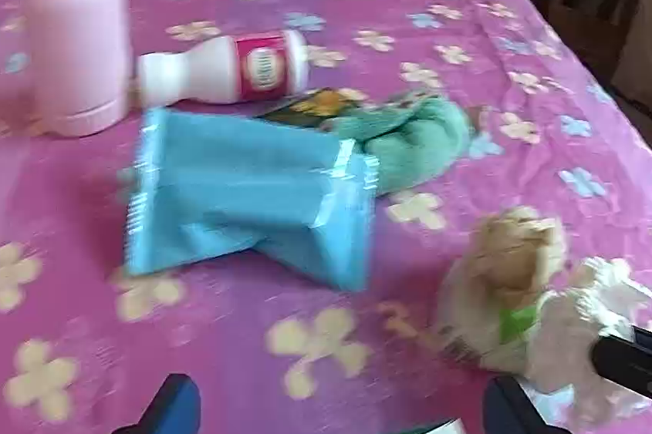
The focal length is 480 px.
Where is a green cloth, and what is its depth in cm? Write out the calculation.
Location: (417, 134)
Endpoints: (389, 102), (417, 184)
Size in pixels = sqrt((417 - 389)^2 + (184 - 102)^2) = 87 px
Actual size: about 5.2 cm
Distance from the camera = focal length * actual size / size in pixels = 480 * 5.2 / 87 = 28.7 cm
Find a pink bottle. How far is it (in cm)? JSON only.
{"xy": [75, 2], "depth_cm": 20.4}
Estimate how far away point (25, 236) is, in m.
0.23
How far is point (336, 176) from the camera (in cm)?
23.6
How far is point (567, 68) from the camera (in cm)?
49.6
